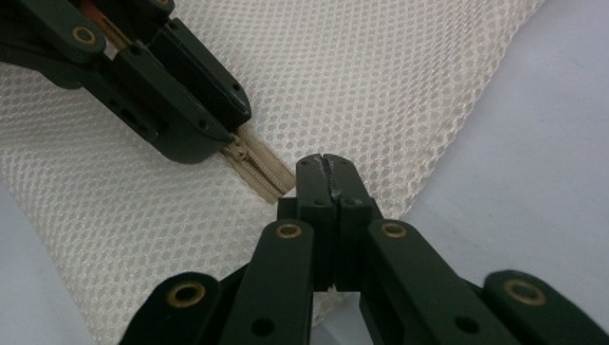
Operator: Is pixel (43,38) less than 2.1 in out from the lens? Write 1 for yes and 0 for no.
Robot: 0
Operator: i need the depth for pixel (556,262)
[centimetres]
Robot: 10.0 cm
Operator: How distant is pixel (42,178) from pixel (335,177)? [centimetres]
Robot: 10.0 cm
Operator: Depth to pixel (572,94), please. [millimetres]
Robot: 123 mm
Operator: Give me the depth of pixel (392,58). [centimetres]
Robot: 12.6 cm
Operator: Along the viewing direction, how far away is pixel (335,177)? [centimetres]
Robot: 8.5 cm
